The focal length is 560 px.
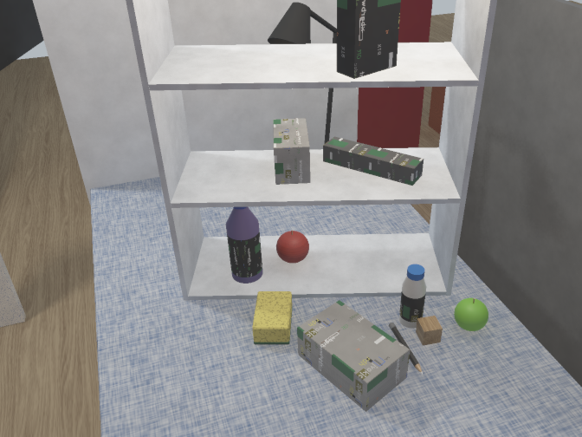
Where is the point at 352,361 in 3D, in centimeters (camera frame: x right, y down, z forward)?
(9.5, 21.9, 85.9)

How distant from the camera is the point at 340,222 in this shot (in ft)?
4.25

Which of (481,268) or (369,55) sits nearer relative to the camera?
(369,55)

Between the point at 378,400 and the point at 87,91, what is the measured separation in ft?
3.16

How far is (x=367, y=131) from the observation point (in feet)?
7.99

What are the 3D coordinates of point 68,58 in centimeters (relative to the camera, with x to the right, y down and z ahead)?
(-49.6, -35.8, 128.9)

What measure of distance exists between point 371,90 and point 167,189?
1.56 m

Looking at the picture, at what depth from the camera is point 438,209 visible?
3.683ft

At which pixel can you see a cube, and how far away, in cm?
(429, 330), 94.9 cm

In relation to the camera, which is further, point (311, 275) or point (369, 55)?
point (311, 275)

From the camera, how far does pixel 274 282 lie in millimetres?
1111

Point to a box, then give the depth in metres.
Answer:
(373, 160), 1.010 metres

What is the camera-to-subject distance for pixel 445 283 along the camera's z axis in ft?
3.52

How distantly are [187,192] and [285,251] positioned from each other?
9.41 inches

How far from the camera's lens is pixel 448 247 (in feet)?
3.43

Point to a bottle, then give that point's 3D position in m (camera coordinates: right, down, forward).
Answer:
[412,296], at (0.211, 0.134, 0.961)

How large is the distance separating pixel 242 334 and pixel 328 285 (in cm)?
19.7

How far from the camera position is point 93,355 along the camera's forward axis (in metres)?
2.00

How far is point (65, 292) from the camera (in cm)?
229.3

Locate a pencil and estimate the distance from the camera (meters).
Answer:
(403,341), 0.964 meters

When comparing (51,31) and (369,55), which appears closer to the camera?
(369,55)
